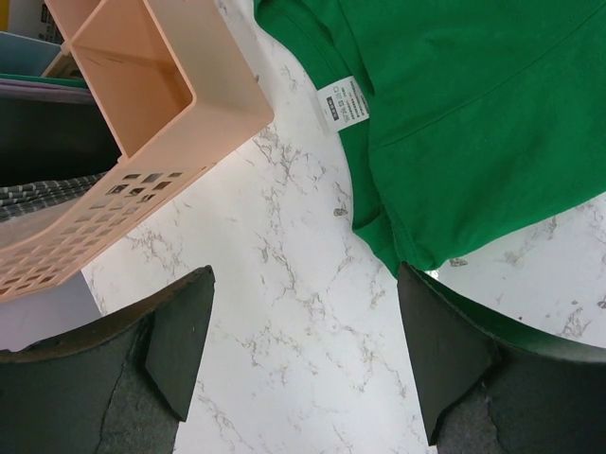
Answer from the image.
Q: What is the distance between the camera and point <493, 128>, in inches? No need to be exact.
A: Maybe 8 in.
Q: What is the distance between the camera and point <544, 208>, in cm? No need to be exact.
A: I'd say 21 cm.
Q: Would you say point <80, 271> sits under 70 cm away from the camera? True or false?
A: true
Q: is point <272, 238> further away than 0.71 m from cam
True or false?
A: false
